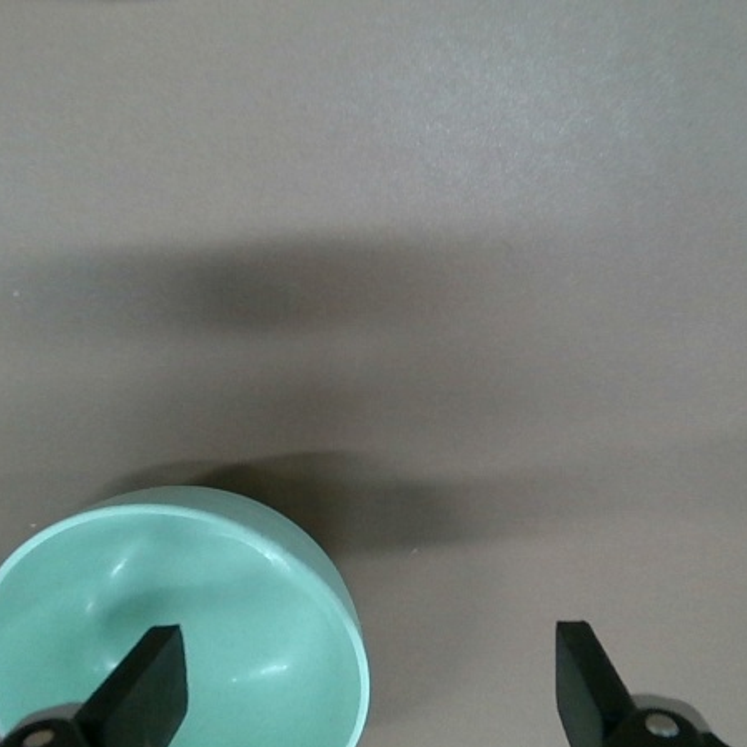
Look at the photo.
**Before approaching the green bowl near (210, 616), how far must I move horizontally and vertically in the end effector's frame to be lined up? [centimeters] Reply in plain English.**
It's 7.1 centimeters to the left and 3.8 centimeters down.

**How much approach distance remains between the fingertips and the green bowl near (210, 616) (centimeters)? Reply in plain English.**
Close to 9.4 centimeters.

